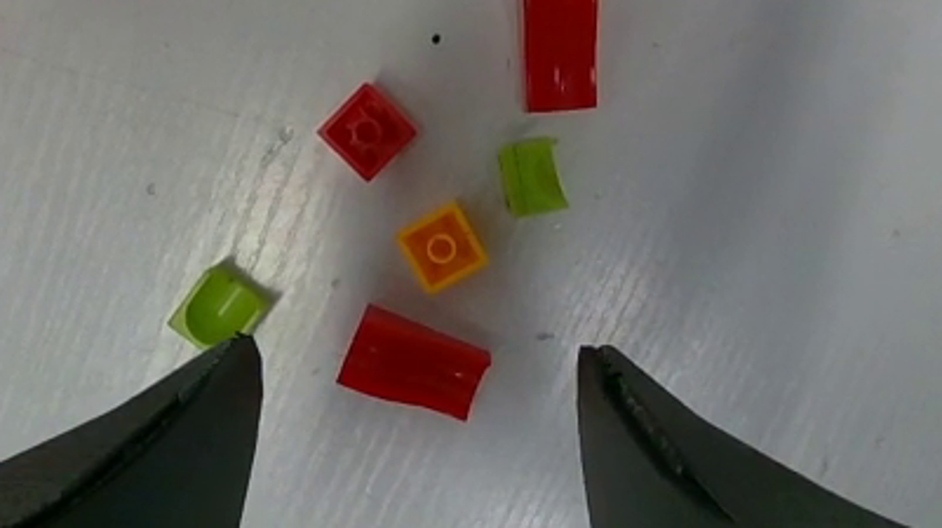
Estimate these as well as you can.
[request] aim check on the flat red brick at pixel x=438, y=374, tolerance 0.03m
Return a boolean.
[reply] false
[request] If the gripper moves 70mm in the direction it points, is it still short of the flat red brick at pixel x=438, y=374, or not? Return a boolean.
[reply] false
